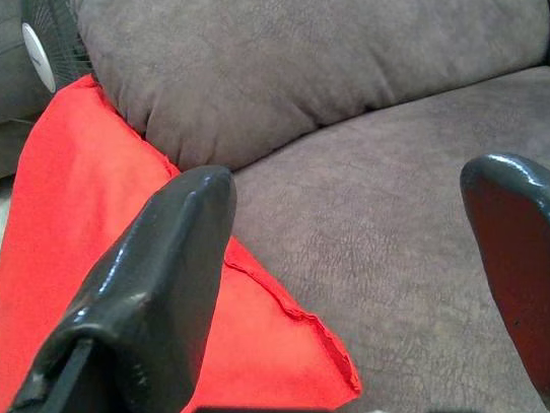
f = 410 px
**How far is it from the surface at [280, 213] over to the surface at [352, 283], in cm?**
8.6 centimetres.

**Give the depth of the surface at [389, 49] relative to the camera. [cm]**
41.5 centimetres.

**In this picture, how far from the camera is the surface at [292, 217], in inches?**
12.7 inches.

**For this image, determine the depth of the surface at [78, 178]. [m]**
0.322 metres.

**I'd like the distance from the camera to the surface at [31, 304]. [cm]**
31.6 centimetres.

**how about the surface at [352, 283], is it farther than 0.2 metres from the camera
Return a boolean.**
True

